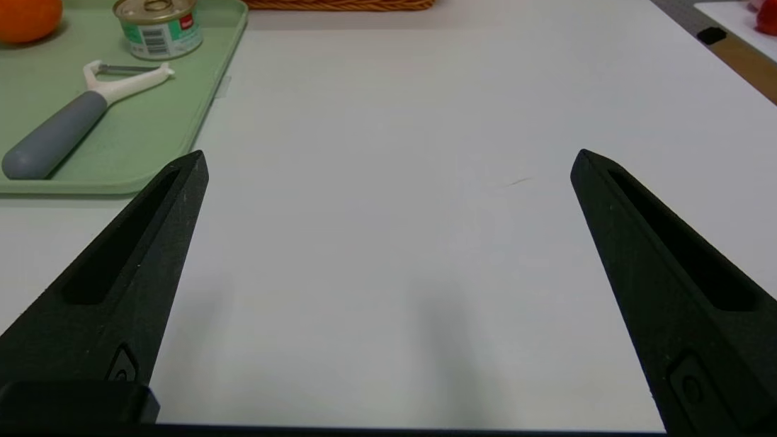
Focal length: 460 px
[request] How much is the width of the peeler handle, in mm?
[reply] 22 millimeters
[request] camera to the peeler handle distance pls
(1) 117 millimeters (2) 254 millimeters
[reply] (2) 254 millimeters
